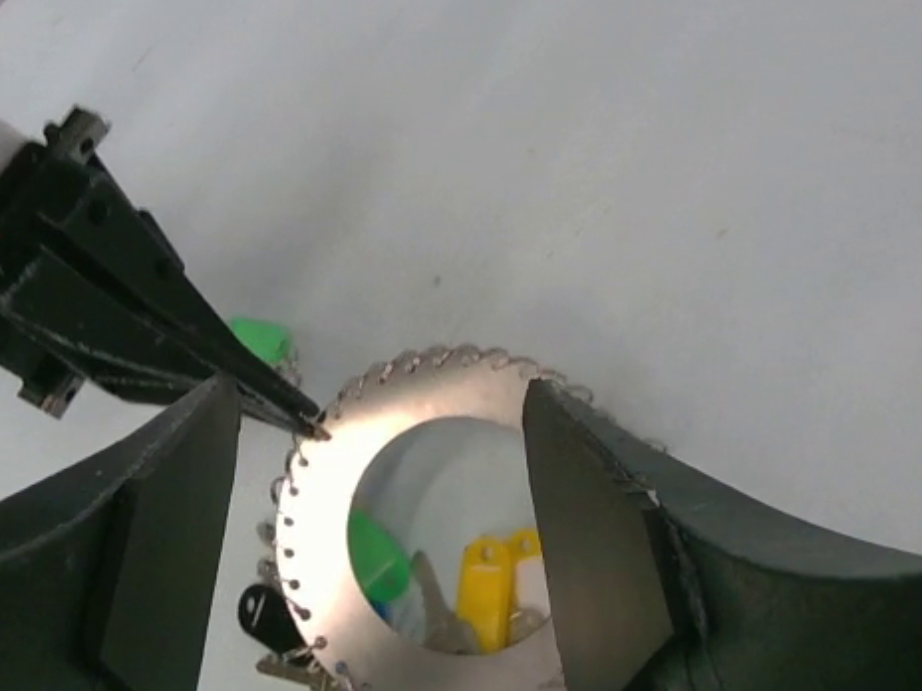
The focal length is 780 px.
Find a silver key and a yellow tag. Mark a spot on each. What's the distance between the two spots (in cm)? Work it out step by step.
Silver key: pixel (450, 634), depth ≈ 29.7 cm
Yellow tag: pixel (485, 588), depth ≈ 29.8 cm
Gap across the image ≈ 2.2 cm
Depth gap = 29.8 − 29.7 = 0.1 cm
Straight-line distance = √(gap across the image² + depth gap²) = √(2.2² + 0.1²) = 2.2 cm
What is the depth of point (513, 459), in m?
0.325
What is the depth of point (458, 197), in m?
0.403
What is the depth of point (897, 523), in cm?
26.2
